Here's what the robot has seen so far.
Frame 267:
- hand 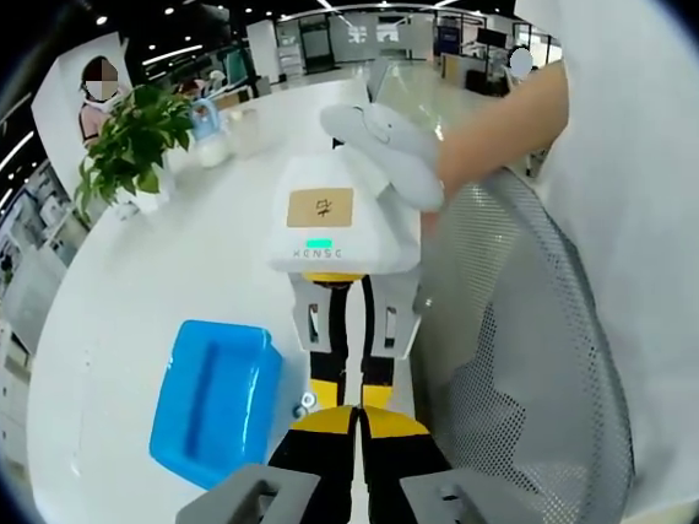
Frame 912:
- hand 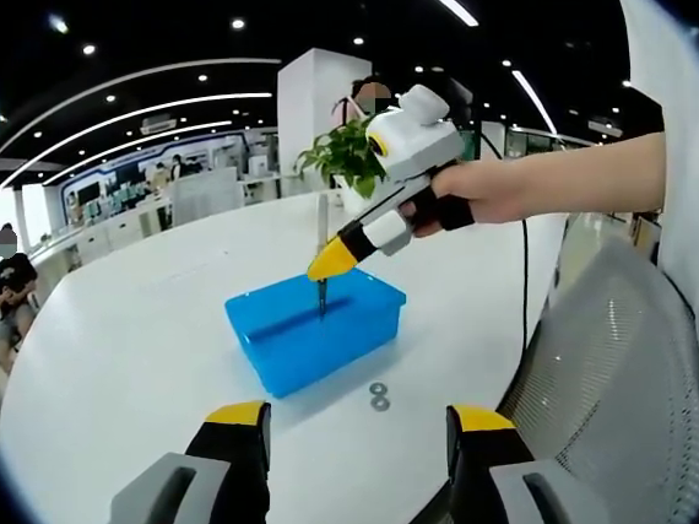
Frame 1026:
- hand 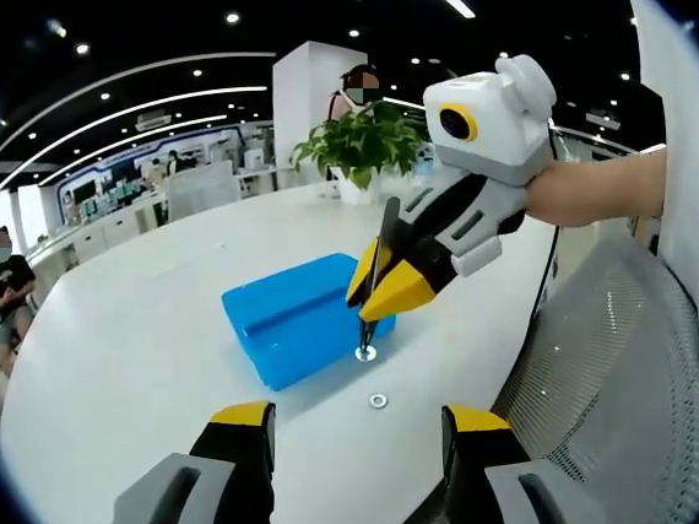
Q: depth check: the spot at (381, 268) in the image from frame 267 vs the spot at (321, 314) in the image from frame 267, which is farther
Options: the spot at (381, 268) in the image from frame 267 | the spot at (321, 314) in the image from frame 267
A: the spot at (321, 314) in the image from frame 267
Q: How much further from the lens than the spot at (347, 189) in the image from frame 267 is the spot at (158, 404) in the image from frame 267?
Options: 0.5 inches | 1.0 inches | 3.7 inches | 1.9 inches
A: 3.7 inches
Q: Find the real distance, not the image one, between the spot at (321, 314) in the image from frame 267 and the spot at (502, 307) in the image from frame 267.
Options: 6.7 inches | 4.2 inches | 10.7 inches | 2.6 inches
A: 6.7 inches
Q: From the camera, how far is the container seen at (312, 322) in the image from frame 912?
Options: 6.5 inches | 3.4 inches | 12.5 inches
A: 12.5 inches
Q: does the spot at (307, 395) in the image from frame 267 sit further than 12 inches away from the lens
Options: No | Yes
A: No
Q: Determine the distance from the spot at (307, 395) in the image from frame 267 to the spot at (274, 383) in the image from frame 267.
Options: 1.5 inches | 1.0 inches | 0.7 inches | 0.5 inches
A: 1.5 inches
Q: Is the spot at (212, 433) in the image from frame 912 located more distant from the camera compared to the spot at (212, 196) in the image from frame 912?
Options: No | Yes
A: No
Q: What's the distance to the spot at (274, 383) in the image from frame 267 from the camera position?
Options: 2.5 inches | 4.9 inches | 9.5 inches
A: 9.5 inches
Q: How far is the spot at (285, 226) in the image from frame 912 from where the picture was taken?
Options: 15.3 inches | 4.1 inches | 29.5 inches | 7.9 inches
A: 29.5 inches
